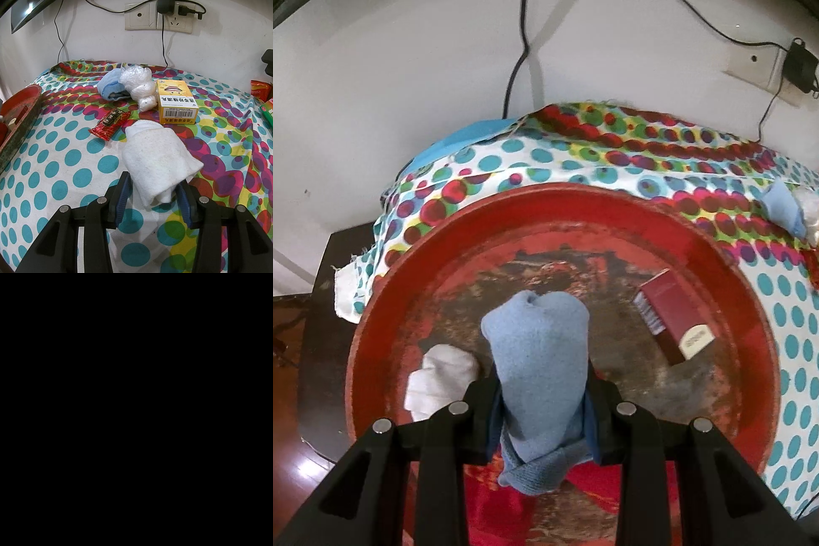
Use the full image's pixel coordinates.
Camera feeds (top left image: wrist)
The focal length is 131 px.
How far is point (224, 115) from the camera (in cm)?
20.0
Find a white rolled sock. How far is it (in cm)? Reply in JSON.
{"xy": [158, 157], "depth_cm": 9.4}
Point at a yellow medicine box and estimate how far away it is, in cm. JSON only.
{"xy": [176, 102], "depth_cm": 16.3}
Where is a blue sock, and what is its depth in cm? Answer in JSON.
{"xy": [111, 87], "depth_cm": 18.6}
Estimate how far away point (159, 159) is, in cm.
9.4
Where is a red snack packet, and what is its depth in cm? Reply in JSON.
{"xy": [109, 123], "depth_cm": 15.5}
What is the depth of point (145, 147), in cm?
9.8
